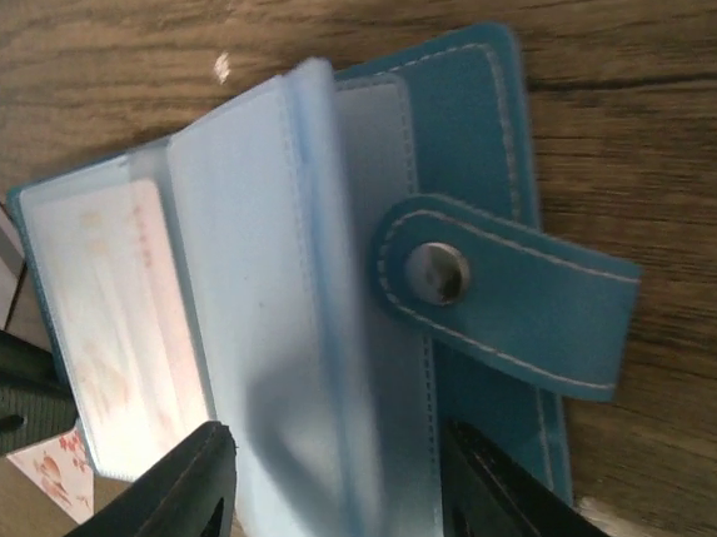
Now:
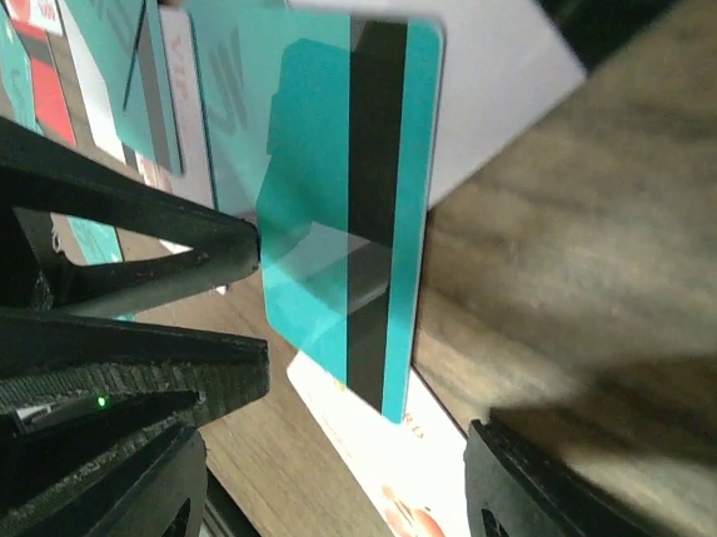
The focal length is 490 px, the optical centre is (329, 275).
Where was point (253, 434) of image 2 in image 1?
out of view
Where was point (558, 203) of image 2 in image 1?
[28, 321]
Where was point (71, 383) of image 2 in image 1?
out of view
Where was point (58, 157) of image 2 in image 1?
moved
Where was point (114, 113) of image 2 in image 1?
out of view
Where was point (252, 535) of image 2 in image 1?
out of view
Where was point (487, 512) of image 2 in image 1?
on the gripper
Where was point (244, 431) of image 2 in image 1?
out of view
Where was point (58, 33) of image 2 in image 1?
out of view
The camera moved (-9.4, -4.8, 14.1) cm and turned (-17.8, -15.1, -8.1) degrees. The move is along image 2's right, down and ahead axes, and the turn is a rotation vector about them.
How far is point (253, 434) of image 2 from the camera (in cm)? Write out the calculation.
Match in image 1: out of view, so can't triangulate
Estimated depth ≈ 20.2 cm
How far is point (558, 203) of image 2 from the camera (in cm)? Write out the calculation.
Match in image 1: (28, 321)
Lens distortion: small
With the camera's turn undone = (28, 321) rotated by (17.8, 15.1, 8.1) degrees = (186, 139)
Disparity in x = 186 − 558 = -372 px
Pixels from centre = 186 − 329 = -143 px
Depth = (focal length × move right − pixels from centre × move ahead) ÷ disparity = (490 × (-9.4) − (-143) × 14.1) ÷ (-372) = (-4606 − (-2016.3)) ÷ (-372) = -2589.7 ÷ (-372) = 7.0 cm
